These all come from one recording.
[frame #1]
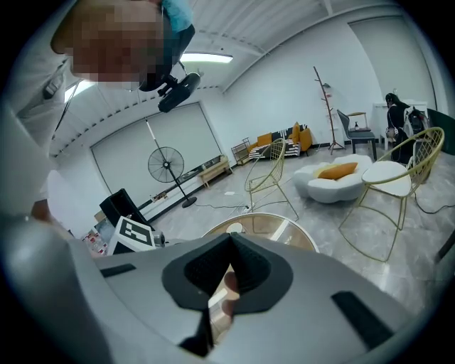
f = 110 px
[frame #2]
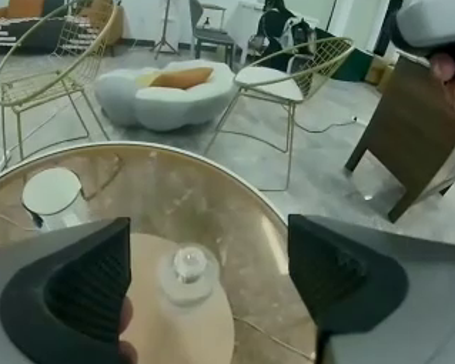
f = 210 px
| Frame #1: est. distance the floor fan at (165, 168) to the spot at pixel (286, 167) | 2.54 m |
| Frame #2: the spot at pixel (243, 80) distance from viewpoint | 0.82 m |
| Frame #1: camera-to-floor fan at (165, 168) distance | 2.10 m |
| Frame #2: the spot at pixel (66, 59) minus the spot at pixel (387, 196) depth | 0.44 m |
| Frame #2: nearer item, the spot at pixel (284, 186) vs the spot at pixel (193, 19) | the spot at pixel (284, 186) |
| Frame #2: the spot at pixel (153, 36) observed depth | 2.35 m |
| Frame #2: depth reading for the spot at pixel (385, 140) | 1.01 m |
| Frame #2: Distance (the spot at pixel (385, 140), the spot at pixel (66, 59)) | 2.84 m |
